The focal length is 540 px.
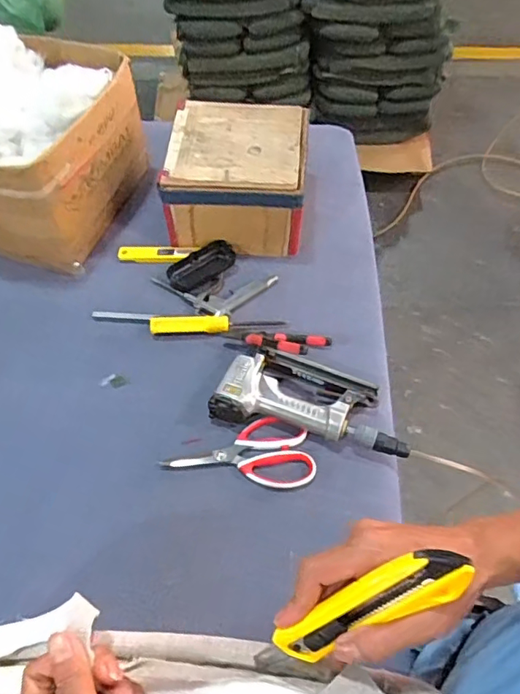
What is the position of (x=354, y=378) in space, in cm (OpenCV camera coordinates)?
(12.8, 4.5, 73.2)

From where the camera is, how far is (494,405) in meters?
1.601

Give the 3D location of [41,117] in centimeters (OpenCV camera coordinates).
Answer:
(-31.3, -32.4, 78.7)

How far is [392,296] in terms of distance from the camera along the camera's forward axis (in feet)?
6.103

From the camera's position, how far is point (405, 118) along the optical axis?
2.152m

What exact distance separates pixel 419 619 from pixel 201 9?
1.973 m

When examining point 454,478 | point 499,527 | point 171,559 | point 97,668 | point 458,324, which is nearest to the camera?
point 97,668

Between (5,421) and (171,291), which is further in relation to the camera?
(171,291)

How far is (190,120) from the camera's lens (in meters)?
0.892

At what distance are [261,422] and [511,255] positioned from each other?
1.555m

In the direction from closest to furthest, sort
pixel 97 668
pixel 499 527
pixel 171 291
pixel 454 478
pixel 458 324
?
1. pixel 97 668
2. pixel 499 527
3. pixel 171 291
4. pixel 454 478
5. pixel 458 324

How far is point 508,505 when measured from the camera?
1418 mm

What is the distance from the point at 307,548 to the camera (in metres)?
0.621

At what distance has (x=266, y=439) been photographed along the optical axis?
687 millimetres

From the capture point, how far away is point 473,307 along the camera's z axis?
5.996 ft

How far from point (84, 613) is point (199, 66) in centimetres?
195.6

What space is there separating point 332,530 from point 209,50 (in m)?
1.756

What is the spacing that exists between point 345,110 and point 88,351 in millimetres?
1688

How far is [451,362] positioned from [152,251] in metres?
1.141

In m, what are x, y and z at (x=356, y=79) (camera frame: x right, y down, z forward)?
(0.340, -0.938, 2.013)

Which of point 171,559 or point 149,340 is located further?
point 149,340

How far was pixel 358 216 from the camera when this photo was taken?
3.128 ft

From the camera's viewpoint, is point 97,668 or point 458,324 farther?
point 458,324
